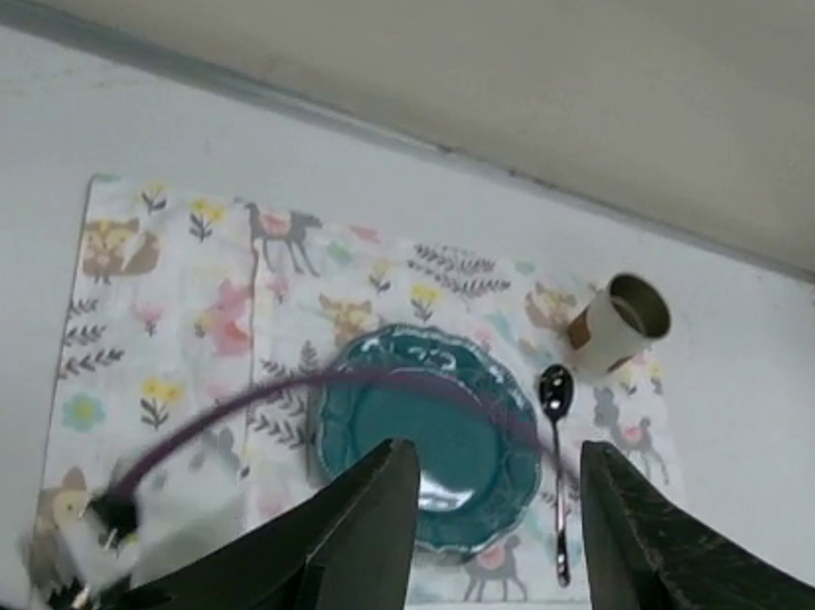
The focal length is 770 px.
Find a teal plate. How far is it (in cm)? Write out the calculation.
Position in the image: (482, 476)
Endpoints: (336, 361), (526, 505)
Apparent size = sqrt((526 - 336)**2 + (505 - 361)**2) = 238 px
Physical size ~ 19.9 cm
Depth = focal length * physical size / apparent size = 770 * 19.9 / 238 = 64.4 cm
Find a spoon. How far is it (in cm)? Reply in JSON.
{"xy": [555, 387], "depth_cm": 74.1}
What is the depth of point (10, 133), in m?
0.598
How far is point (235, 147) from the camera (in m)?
0.699
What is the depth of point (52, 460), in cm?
50.7
